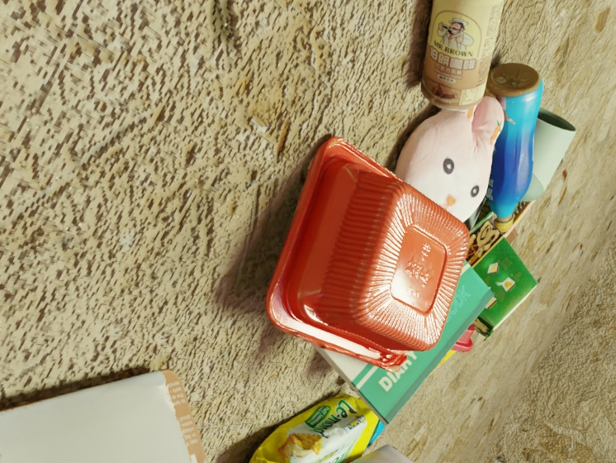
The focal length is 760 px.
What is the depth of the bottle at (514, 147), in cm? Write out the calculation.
Edge pixels: (508, 62), (508, 230)
Physical span ≈ 19.6 cm
Span in the image = 230 − 62 = 168 px
Distance = focal length × physical span / span in the image = 760 × 19.6 / 168 = 88.7 cm
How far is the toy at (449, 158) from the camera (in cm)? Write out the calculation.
Edge pixels: (496, 98), (427, 197)
Physical span ≈ 12.1 cm
Span in the image = √((496 − 427)² + (197 − 98)²) = 121 px
Distance = focal length × physical span / span in the image = 760 × 12.1 / 121 = 76.0 cm
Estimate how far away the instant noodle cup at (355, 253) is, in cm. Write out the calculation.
Edge pixels: (377, 162), (315, 345)
Physical span ≈ 16.2 cm
Span in the image = √((377 − 315)² + (345 − 162)²) = 193 px
Distance = focal length × physical span / span in the image = 760 × 16.2 / 193 = 63.8 cm
